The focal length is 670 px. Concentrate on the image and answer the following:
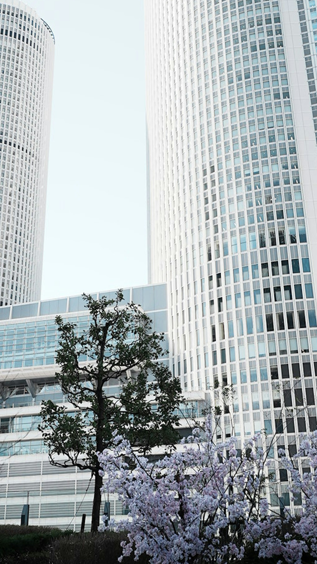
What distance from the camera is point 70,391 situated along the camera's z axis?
95.1ft

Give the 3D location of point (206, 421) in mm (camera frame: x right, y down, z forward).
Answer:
(1174, 3508, 16606)

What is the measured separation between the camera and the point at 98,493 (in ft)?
78.4

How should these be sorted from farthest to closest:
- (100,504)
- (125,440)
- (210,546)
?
(100,504) → (125,440) → (210,546)

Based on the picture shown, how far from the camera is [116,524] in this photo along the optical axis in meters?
13.1

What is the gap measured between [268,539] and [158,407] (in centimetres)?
1772

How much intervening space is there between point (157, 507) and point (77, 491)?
66.7 meters

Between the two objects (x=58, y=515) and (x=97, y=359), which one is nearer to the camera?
(x=97, y=359)

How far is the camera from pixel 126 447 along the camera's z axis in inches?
691

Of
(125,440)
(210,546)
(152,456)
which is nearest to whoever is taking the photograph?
(210,546)

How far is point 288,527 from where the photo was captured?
15930 mm

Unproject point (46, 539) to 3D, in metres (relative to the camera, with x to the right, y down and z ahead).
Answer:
(-3.47, 8.02, 20.73)

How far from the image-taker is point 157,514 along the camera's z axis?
12797mm

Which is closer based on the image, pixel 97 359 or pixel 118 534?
pixel 118 534

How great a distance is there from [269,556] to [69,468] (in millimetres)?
66893

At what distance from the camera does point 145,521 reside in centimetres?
1274

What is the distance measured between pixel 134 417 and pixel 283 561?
14.0 m

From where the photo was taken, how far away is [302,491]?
576 inches

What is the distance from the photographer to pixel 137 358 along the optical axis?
1149 inches

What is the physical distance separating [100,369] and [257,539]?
13.9 metres

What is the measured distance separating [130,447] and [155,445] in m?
11.2

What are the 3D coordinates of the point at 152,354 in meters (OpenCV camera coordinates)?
(-0.29, 3.30, 29.59)
